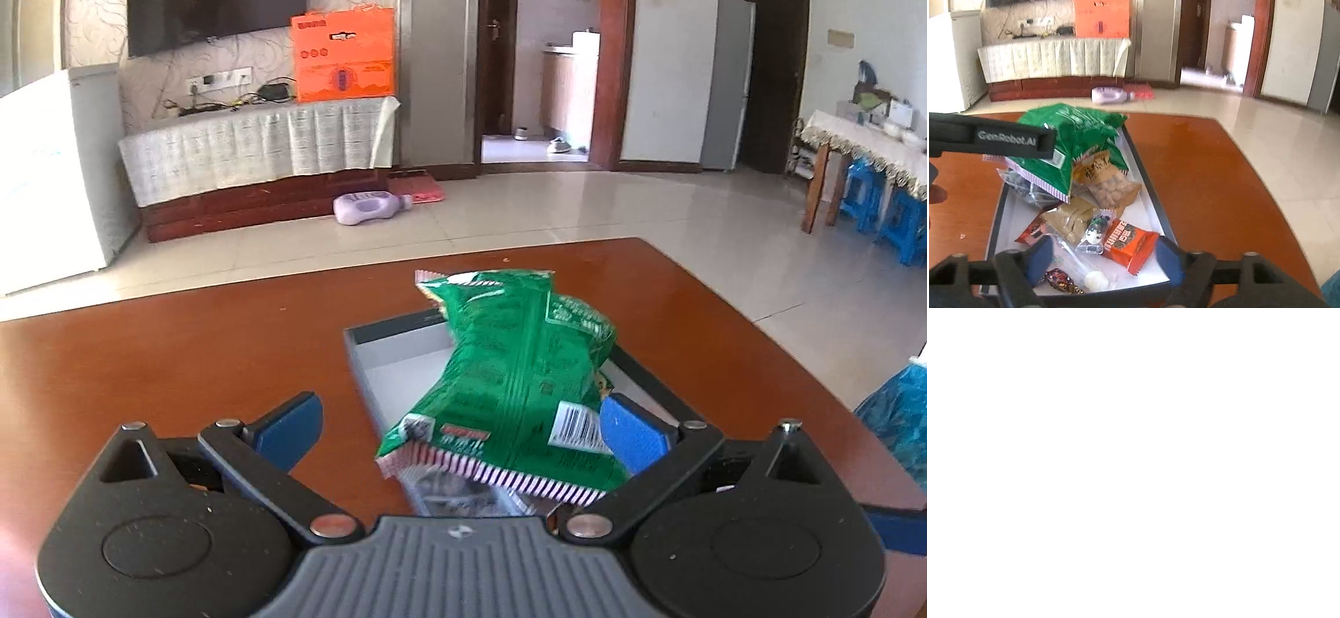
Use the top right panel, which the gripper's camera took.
What depth does the camera see the orange packet seen at (1128,242) at, in cm? Round it.
Answer:
23 cm
open gripper how much for the orange packet seen at (1128,242), in cm? Round it.
Answer:
5 cm
